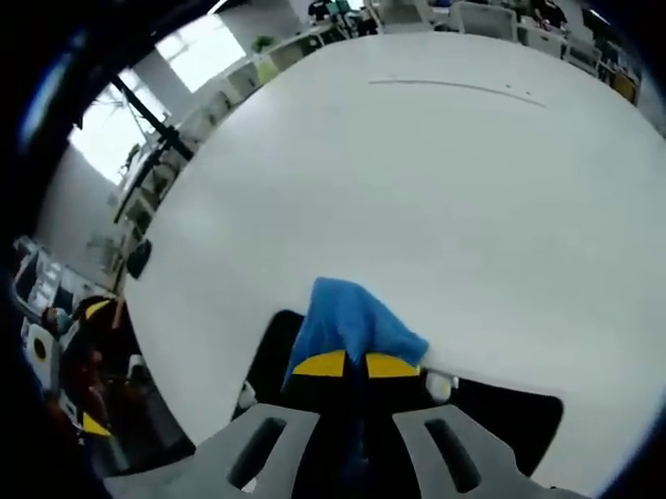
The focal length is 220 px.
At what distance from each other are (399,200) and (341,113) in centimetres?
18.8

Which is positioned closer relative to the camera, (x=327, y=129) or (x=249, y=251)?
(x=249, y=251)

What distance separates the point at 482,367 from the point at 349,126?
0.929ft

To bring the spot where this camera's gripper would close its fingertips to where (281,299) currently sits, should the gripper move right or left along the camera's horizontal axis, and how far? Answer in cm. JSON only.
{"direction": "left", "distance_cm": 6.2}

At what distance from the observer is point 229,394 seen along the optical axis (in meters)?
0.146

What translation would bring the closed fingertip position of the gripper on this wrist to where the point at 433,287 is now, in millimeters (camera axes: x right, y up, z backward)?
(48, 33, -8)

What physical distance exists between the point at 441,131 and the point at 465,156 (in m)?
0.047

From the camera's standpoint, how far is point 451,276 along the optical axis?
134mm

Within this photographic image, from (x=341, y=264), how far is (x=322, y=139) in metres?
0.176

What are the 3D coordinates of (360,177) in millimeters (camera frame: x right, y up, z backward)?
(16, 72, -198)

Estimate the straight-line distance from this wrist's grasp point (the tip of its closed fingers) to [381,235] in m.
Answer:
0.080

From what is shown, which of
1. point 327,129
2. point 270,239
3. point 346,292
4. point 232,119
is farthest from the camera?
point 232,119

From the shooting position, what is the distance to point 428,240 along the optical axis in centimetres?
15.0

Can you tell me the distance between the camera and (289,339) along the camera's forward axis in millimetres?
147

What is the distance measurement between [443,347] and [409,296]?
0.135 feet

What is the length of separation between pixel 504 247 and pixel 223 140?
1.816ft

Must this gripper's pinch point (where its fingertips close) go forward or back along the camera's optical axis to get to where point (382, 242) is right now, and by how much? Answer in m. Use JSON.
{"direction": "forward", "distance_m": 0.034}

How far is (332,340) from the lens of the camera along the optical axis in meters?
0.111

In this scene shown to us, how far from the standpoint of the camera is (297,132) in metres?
0.283

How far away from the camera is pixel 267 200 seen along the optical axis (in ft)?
0.757

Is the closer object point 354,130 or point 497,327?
point 497,327

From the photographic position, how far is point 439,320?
125mm

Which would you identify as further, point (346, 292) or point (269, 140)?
point (269, 140)

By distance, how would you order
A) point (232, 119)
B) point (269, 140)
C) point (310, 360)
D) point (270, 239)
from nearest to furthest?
point (310, 360) → point (270, 239) → point (269, 140) → point (232, 119)

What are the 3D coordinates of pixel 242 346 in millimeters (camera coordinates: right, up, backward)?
(-87, -80, -162)

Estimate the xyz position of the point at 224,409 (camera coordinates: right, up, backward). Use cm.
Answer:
(-11.0, -14.3, -14.0)

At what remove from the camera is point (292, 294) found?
6.61 inches
